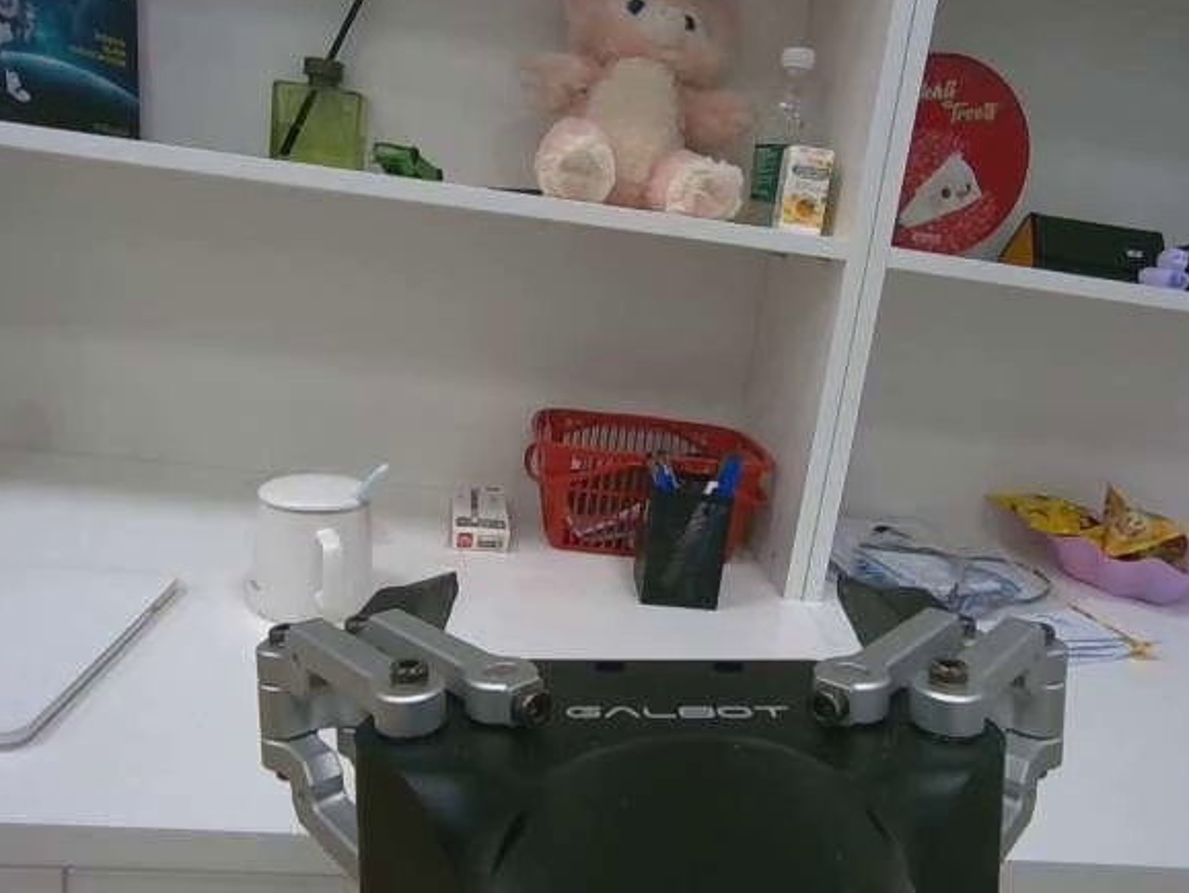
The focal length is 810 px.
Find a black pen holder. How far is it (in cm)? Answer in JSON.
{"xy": [686, 531], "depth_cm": 71.7}
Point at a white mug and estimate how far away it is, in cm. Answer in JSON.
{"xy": [311, 573], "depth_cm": 59.8}
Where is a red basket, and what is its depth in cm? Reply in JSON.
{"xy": [585, 459], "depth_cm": 78.7}
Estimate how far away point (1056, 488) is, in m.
1.048
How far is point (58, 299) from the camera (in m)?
0.880
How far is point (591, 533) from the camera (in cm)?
82.3
